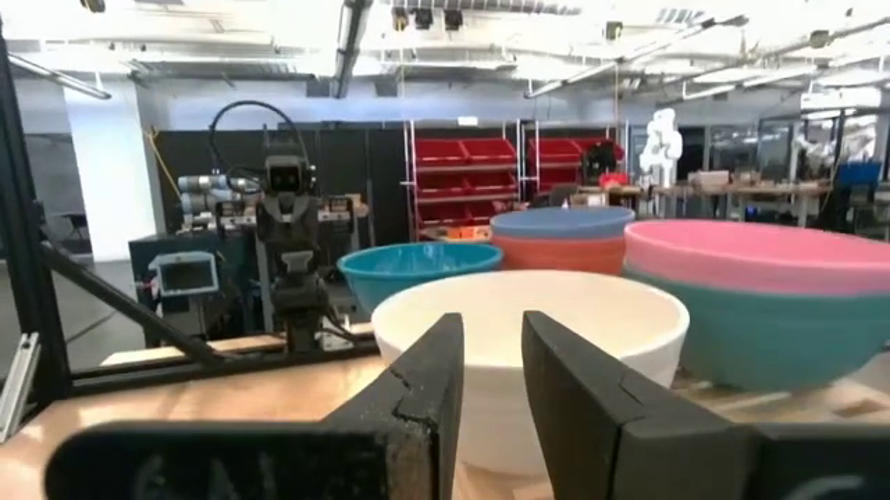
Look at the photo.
Query: How far is the white bowl at (612, 313) from my fingertips? Report lengths in inches. A rough figure will do. Return JSON.
Result: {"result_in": 6}
